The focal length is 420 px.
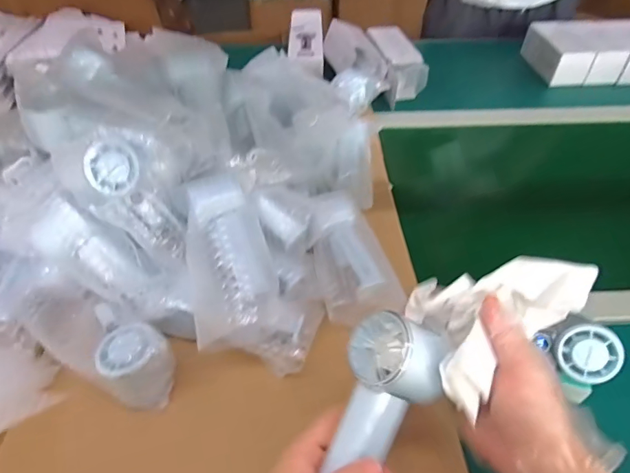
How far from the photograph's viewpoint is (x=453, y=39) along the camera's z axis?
108.9cm

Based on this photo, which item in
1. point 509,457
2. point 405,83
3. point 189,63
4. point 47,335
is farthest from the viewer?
point 405,83

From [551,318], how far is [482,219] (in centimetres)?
109.5

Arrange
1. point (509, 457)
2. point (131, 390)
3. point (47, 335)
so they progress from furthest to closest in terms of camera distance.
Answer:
point (47, 335)
point (131, 390)
point (509, 457)

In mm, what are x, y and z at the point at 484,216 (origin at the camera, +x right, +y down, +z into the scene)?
(526, -63, 1314)

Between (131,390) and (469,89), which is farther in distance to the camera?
(469,89)

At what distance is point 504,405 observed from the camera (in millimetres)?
277

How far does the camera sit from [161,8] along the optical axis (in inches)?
96.34

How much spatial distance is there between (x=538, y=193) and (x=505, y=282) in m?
1.10

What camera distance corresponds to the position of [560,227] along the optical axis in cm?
128.7

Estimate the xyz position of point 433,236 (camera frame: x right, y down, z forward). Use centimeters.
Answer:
(38.2, 0.1, 136.3)

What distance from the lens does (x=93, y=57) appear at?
0.49m

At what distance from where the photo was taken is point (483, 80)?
1129mm

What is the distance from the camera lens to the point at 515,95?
1.11m

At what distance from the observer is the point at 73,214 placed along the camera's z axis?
42.9 centimetres

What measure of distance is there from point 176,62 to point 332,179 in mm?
256

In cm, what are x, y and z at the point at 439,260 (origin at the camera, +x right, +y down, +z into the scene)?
(40.5, 7.9, 137.3)

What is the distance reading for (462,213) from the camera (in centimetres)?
132.0

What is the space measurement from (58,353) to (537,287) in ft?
1.41

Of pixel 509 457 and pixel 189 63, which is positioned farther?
pixel 189 63

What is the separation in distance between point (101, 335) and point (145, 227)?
4.60 inches

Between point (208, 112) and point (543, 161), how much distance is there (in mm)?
1050

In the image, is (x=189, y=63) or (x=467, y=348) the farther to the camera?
(x=189, y=63)
